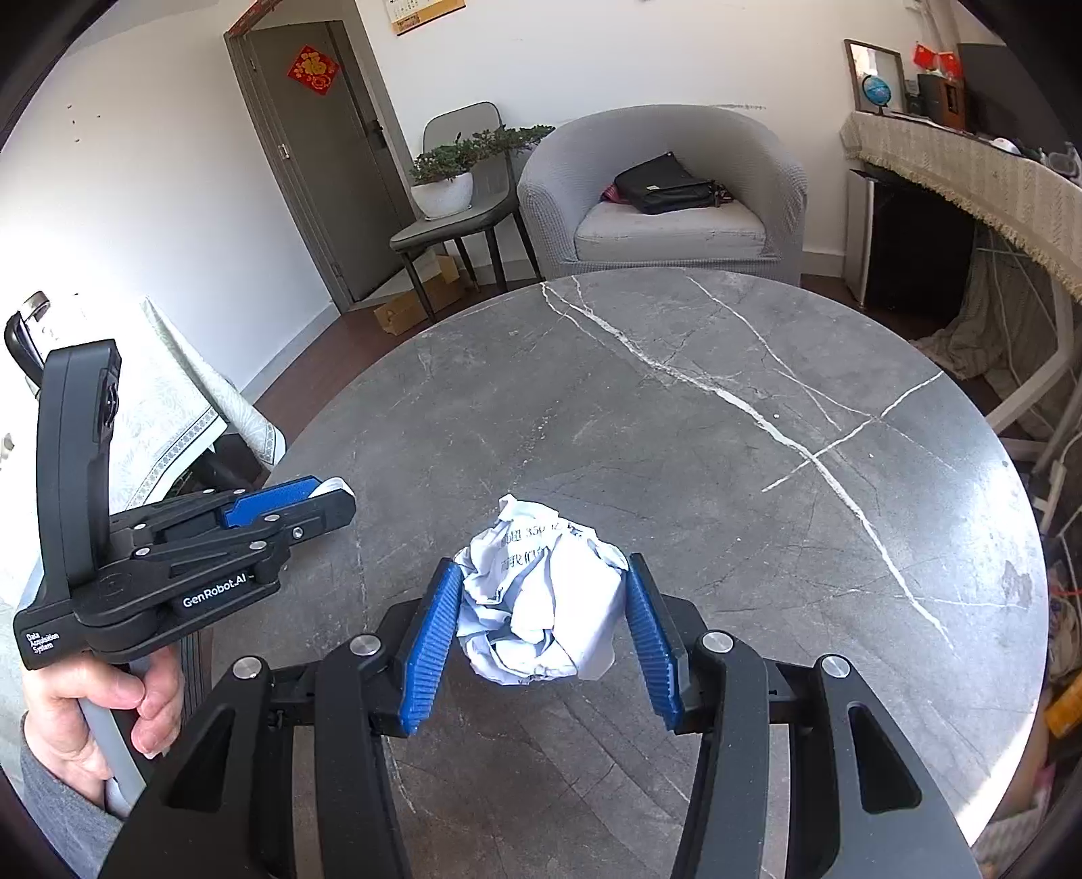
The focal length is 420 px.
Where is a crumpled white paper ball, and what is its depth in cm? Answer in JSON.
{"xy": [542, 596], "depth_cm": 9.8}
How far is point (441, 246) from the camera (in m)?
1.69
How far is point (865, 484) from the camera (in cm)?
14.5
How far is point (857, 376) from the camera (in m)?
0.19
